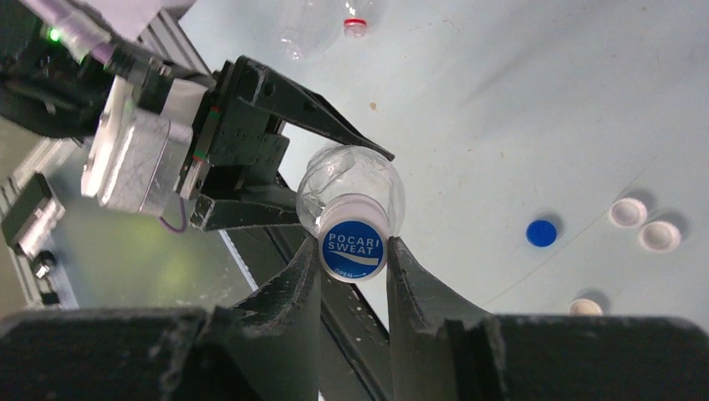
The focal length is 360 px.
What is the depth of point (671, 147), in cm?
36.6
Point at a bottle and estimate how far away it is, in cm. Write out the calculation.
Location: (360, 17)
Edges: (344, 19), (380, 19)
Size in pixels = 380 - 344 = 36 px
Physical size ≈ 5.1 cm
Distance = focal length · physical size / size in pixels = 360 · 5.1 / 36 = 51.0 cm
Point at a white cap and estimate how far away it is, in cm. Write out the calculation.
Location: (660, 236)
Edges: (660, 220), (660, 252)
Size in pixels = 252 - 220 = 32 px
Physical size ≈ 3.2 cm
Distance = focal length · physical size / size in pixels = 360 · 3.2 / 32 = 36.0 cm
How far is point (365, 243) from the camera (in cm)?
13.7
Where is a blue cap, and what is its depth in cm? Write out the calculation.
Location: (540, 230)
Edges: (541, 220), (541, 246)
Size in pixels = 246 - 220 = 26 px
Physical size ≈ 2.9 cm
Distance = focal length · physical size / size in pixels = 360 · 2.9 / 26 = 40.2 cm
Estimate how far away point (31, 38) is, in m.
0.156
